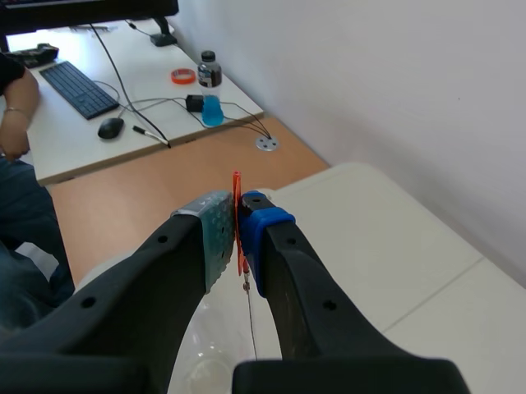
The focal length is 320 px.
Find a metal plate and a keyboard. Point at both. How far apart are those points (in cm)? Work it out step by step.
Metal plate: at (265, 144), depth ≈ 99.5 cm
Keyboard: at (88, 98), depth ≈ 107.1 cm
Gap across the image ≈ 62.0 cm
Depth gap = 107.1 − 99.5 = 7.6 cm
Distance = √(gap across the image² + depth gap²) = √(62.0² + 7.6²) = 62.5 cm
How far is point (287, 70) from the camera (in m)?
0.946
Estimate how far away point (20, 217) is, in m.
1.041
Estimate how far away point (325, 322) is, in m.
0.060
